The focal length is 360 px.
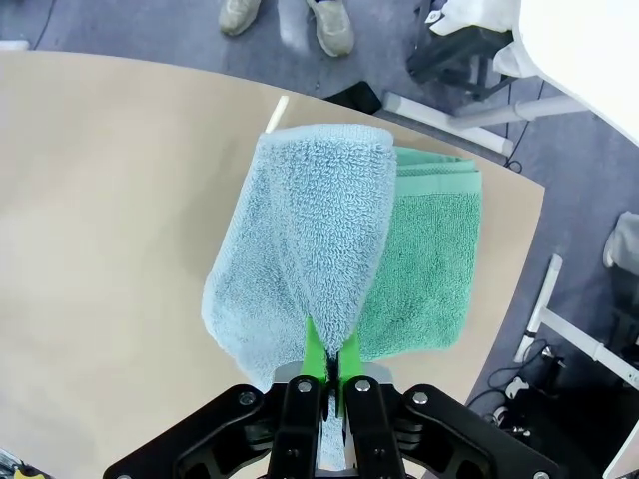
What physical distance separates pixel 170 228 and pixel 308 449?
0.282 metres

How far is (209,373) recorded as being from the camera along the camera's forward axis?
35.0 centimetres

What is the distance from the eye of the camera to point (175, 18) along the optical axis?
998 millimetres

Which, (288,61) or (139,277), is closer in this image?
(139,277)

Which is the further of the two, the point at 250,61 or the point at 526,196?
the point at 250,61

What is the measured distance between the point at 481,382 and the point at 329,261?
1.594 meters

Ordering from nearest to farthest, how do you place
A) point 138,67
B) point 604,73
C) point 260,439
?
point 260,439
point 138,67
point 604,73

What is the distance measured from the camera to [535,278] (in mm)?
1338

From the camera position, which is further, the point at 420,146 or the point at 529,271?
the point at 529,271

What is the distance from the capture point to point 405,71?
1111 mm

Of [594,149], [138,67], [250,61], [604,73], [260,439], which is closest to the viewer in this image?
[260,439]

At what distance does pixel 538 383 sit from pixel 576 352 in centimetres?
27.4

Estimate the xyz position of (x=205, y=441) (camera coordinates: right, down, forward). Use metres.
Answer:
(-0.031, 0.051, 0.083)

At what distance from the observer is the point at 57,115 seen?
0.919ft

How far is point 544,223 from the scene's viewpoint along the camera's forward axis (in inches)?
50.66

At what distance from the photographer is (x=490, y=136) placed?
1168 mm

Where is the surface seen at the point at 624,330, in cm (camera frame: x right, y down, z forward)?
(161.5, 44.6, 140.8)

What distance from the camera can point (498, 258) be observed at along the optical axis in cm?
35.2

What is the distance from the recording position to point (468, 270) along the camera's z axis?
31.6cm

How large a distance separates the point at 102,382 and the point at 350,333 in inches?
14.16

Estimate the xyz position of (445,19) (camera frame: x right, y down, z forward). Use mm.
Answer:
(322, -591, 772)

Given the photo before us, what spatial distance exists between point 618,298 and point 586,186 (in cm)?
67.7

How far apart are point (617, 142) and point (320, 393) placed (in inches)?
73.74
